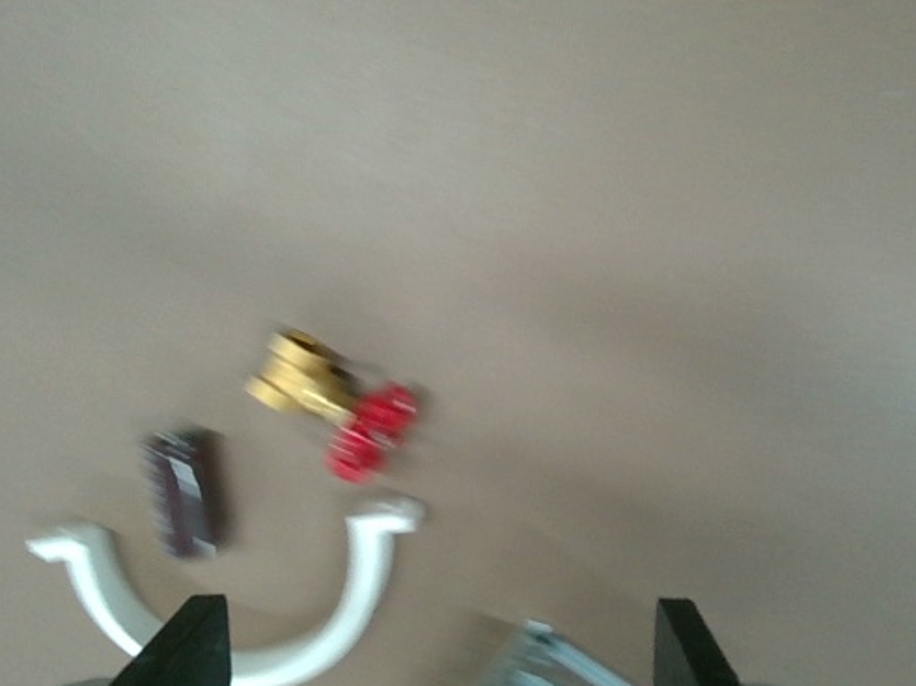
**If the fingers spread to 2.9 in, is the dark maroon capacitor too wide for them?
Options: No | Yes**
No

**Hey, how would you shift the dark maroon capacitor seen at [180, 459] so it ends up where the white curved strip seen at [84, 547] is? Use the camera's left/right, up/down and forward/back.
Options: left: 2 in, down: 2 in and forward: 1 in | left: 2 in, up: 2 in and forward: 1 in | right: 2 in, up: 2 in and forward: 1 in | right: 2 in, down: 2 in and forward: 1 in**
left: 2 in, down: 2 in and forward: 1 in

